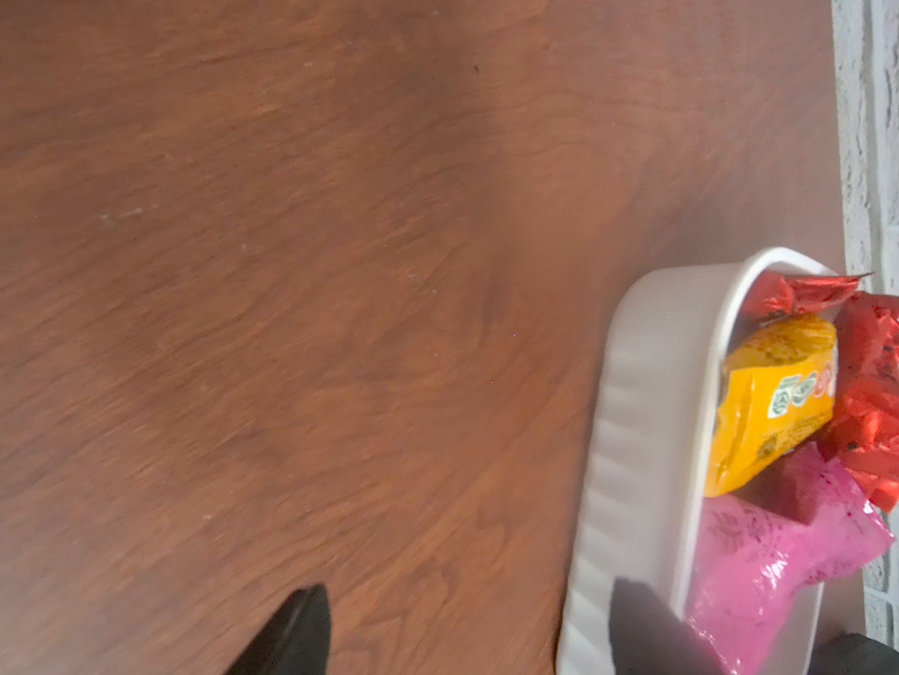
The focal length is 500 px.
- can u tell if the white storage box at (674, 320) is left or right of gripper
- My answer: right.
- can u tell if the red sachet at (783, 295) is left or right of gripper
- My answer: right.
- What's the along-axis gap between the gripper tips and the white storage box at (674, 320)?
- 12.4 centimeters forward.
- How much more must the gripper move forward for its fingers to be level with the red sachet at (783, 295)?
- 12.7 centimeters in the pointing direction.
